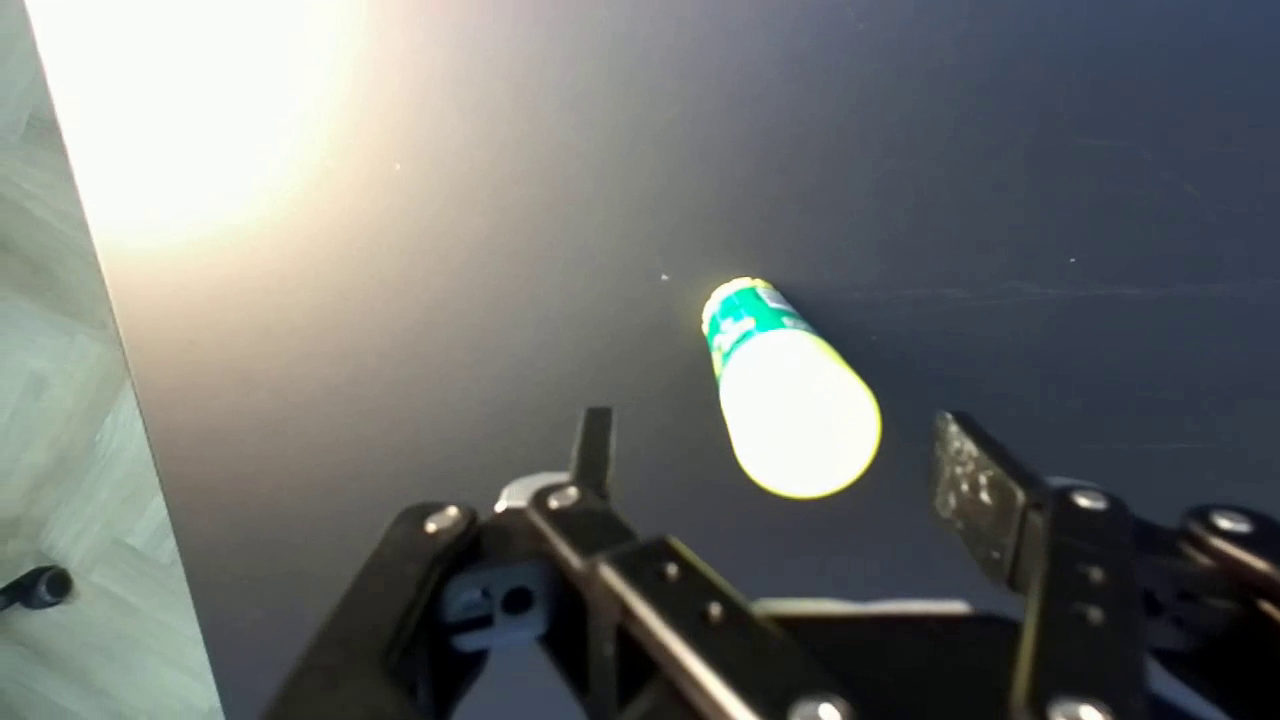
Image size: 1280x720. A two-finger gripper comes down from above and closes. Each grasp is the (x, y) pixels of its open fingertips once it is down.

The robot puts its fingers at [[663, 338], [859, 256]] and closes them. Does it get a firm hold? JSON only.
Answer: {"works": false, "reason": "slips"}

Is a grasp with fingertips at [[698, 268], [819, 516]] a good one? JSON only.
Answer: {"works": true}

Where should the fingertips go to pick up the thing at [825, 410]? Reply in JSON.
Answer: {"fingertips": [[685, 419], [887, 342]]}

